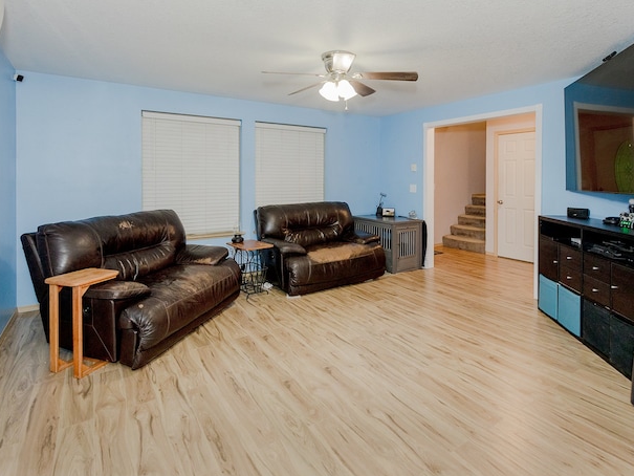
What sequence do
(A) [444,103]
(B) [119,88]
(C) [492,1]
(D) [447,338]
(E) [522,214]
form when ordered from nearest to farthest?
(C) [492,1], (D) [447,338], (B) [119,88], (A) [444,103], (E) [522,214]

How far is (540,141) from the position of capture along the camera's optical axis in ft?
13.5

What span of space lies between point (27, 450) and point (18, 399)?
576 millimetres

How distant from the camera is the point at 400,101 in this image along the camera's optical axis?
4944mm

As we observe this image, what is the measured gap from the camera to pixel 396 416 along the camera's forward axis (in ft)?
6.90

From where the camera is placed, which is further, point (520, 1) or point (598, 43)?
point (598, 43)

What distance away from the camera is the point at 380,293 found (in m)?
4.47

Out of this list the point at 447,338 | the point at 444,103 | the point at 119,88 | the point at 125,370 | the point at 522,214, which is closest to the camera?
the point at 125,370

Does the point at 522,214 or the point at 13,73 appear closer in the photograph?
the point at 13,73

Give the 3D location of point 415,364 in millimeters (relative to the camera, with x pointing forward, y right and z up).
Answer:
(2714, 733, -940)

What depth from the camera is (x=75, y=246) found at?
287cm

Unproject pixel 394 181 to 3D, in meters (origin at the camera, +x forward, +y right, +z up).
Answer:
(6.14, 1.31, 0.95)

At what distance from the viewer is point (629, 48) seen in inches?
99.9

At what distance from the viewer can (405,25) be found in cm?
256

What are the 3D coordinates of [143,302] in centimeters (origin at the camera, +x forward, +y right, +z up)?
(268, -129, -48)

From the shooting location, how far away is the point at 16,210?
3613mm

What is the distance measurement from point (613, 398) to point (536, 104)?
126 inches

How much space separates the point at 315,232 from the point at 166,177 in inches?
81.9

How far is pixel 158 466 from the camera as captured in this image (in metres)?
1.73

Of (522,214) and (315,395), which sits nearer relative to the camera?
(315,395)

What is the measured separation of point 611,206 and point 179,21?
4.12 meters

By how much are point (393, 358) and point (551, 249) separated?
203cm

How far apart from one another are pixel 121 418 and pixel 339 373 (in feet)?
4.51
